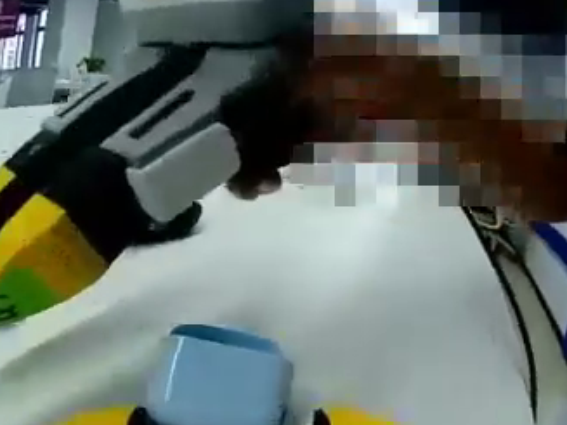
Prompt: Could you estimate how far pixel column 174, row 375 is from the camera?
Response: 0.096 metres.

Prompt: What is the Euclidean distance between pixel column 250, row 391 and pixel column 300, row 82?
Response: 0.112 metres.

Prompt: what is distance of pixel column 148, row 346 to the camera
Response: 0.152 metres.

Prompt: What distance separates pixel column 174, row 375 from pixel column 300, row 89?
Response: 0.112 metres.

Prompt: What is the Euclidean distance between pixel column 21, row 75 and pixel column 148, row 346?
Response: 3.061 metres.

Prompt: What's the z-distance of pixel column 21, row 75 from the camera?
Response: 2.188 metres.

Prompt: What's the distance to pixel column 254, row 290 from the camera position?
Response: 0.222 metres.

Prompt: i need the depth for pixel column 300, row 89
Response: 0.139 metres.

